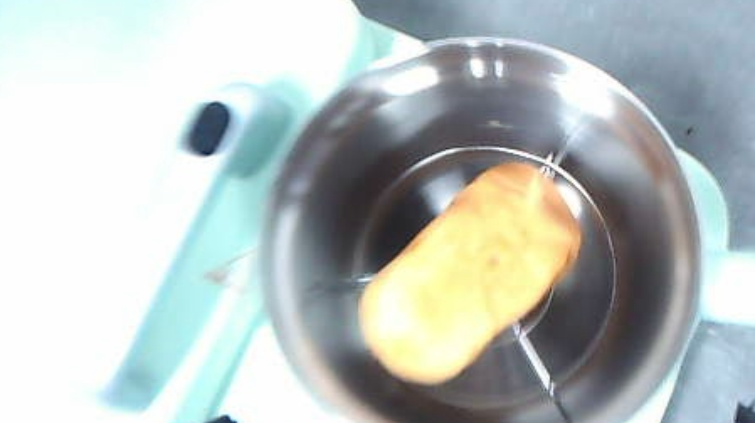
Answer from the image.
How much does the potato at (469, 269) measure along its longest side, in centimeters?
8.8
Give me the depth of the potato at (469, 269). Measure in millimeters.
261
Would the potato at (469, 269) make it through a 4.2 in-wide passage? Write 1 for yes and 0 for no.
1
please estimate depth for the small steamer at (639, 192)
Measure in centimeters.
26.3
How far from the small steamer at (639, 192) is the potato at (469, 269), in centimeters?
6.5
